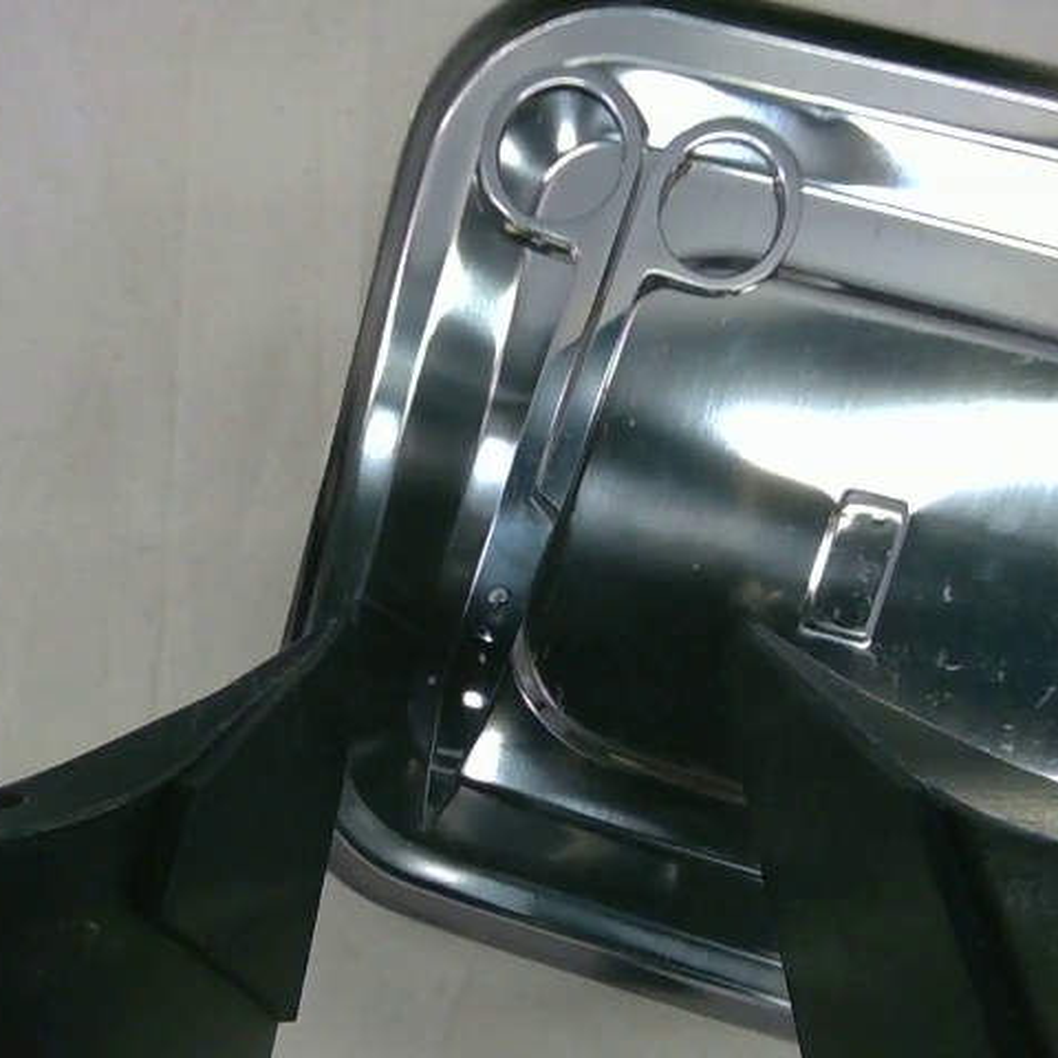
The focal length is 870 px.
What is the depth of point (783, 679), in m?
0.12
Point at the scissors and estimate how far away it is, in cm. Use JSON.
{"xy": [616, 247], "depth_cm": 14.7}
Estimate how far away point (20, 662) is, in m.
0.17
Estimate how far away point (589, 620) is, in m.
0.15
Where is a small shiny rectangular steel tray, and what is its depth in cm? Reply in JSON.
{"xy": [818, 331], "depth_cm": 14.6}
